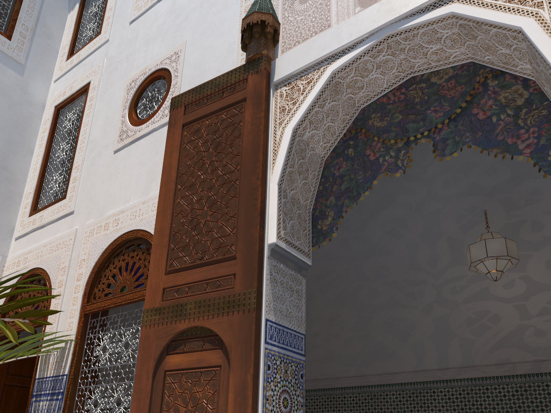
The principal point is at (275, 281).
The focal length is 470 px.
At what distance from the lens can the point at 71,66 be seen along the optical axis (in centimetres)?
369

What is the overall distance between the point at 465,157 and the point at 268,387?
319 centimetres

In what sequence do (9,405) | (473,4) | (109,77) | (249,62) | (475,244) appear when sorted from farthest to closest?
(109,77) → (9,405) → (475,244) → (249,62) → (473,4)

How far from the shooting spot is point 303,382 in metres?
1.86

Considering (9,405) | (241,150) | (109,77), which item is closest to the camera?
(241,150)

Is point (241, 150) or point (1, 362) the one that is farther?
point (1, 362)

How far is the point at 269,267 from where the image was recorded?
1.82 m

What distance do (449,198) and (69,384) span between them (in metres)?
3.21

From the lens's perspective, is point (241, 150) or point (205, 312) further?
point (241, 150)

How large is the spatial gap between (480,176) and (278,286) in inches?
109

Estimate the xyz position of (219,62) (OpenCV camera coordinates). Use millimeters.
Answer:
(-294, -1141, 2463)

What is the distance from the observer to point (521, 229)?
3.55 m

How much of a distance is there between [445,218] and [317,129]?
2278mm

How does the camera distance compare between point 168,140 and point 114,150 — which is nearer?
point 168,140

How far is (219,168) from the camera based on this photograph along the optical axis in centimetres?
205

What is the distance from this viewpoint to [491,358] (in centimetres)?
340

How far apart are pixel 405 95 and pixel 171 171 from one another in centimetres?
110

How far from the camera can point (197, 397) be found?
1724mm

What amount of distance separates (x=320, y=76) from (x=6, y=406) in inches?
106

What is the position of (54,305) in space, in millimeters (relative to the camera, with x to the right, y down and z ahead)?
(-1260, 142, 2689)

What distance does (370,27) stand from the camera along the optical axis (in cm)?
186

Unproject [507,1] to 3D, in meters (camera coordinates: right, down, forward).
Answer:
(0.76, -0.91, 1.54)

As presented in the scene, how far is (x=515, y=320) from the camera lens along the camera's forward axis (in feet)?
11.1
